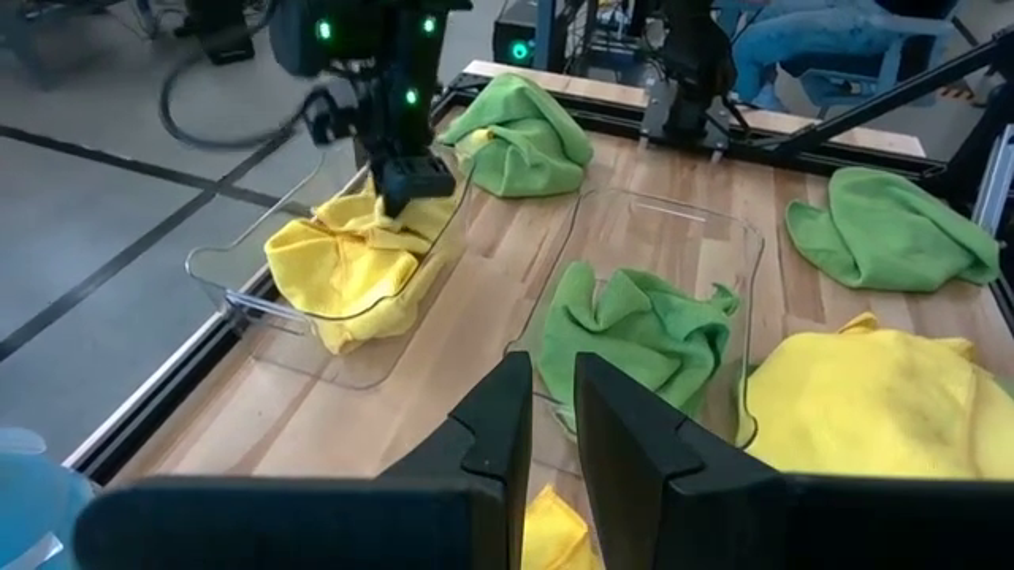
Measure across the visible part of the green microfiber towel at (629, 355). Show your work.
Real span ≈ 14.3 cm
Edge pixels: (544, 340), (715, 370)
Span in the image = √((715 − 544)² + (370 − 340)²) = 174 px
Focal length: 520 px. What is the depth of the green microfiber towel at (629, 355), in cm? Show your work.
Distance from the camera = focal length × real span / span in the image = 520 × 14.3 / 174 = 42.7 cm
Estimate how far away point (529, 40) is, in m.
2.164
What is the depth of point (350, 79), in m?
0.406
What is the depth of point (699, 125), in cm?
73.9
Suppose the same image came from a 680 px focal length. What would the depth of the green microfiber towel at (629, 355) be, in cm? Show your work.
Distance from the camera = focal length × real span / span in the image = 680 × 14.3 / 174 = 55.9 cm
